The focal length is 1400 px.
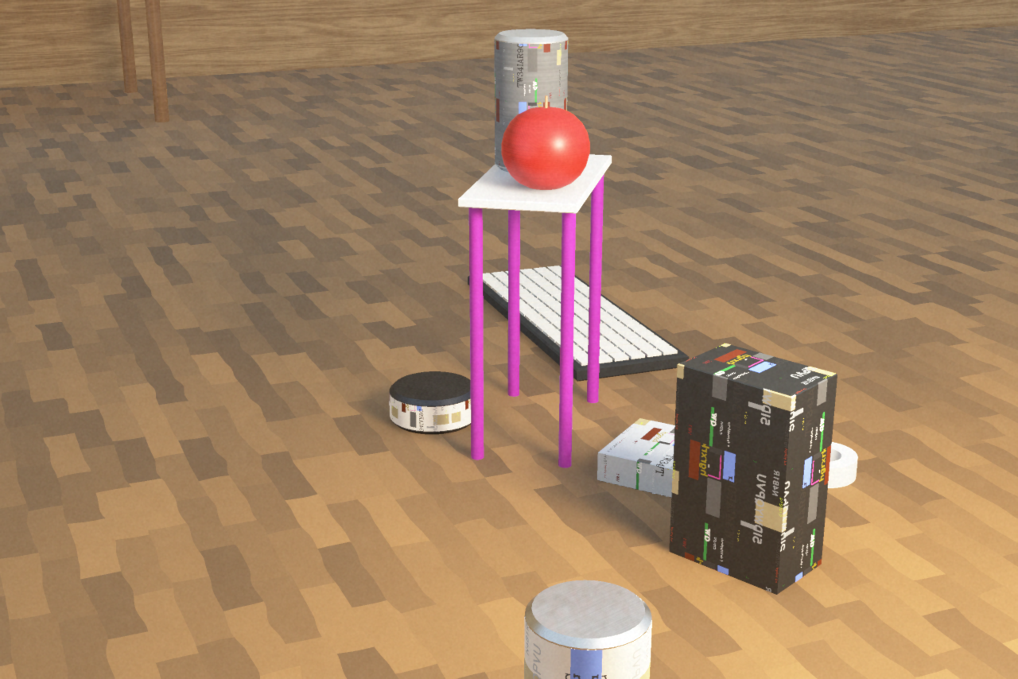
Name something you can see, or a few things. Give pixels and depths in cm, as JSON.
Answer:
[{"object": "keyboard", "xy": [617, 332], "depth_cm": 155.7}, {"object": "can", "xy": [431, 402], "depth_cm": 131.6}]

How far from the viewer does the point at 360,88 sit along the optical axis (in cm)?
319.0

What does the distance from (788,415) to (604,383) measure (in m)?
0.467

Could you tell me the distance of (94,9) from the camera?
3219 mm

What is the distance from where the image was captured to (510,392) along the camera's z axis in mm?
1420

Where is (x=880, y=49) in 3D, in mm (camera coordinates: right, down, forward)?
(1009, -787, 3799)

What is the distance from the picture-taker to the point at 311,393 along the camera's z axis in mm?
1427

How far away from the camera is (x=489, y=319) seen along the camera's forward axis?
1650 millimetres

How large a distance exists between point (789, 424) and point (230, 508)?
0.479 metres

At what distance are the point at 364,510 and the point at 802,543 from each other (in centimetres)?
36.4

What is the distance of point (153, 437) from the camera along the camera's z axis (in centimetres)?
132.1

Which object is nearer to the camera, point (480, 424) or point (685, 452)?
point (685, 452)

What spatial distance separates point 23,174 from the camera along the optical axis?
2.364 metres

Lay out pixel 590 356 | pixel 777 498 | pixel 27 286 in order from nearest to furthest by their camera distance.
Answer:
pixel 777 498 < pixel 590 356 < pixel 27 286

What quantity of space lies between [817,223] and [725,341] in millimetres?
558

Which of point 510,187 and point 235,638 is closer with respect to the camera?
point 235,638

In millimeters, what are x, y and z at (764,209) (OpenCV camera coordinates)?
(392, -199, 2145)

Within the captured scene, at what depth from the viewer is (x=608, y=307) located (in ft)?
5.378
